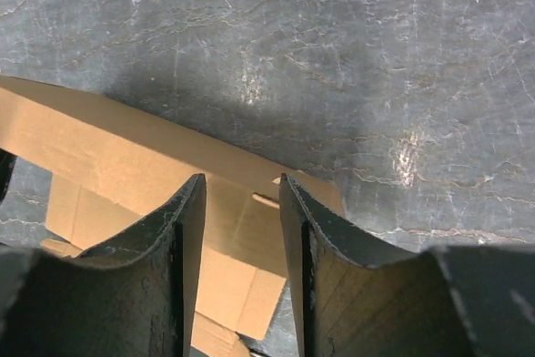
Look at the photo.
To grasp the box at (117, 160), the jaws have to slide left.
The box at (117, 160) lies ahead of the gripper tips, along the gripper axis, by 0.019 metres.
